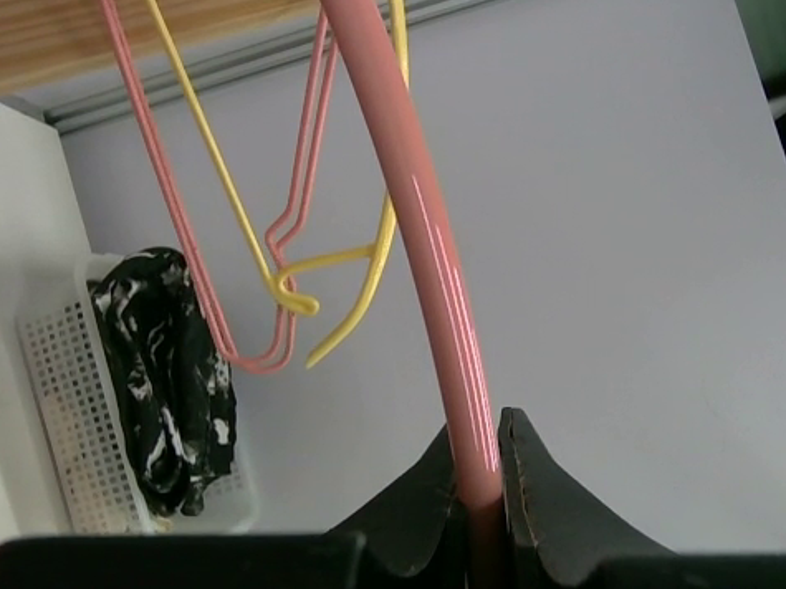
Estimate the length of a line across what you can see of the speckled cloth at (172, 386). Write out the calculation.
Physical size ~ 29.6 cm
Edges: (142, 252), (201, 512)
Apparent size = sqrt((201 - 142)**2 + (512 - 252)**2) = 267 px
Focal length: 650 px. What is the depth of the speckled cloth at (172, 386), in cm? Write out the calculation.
Depth = focal length * physical size / apparent size = 650 * 29.6 / 267 = 72.1 cm
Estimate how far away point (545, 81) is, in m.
0.862
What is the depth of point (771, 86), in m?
2.286
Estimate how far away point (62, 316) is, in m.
0.652
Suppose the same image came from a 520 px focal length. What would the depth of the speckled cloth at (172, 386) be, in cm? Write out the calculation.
Depth = focal length * physical size / apparent size = 520 * 29.6 / 267 = 57.6 cm
